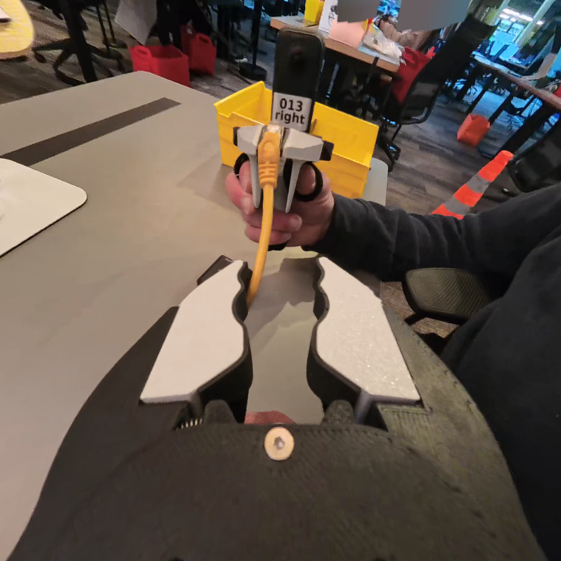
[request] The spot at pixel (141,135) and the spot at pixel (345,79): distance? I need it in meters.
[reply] 2.613 meters
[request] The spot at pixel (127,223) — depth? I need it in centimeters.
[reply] 33.6 centimeters
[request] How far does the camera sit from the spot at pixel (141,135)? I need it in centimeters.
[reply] 48.1 centimeters
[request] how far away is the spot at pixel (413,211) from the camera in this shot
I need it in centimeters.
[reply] 196.5 centimeters
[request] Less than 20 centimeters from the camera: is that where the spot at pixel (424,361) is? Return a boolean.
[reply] true
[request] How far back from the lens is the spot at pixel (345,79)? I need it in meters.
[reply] 2.283 meters
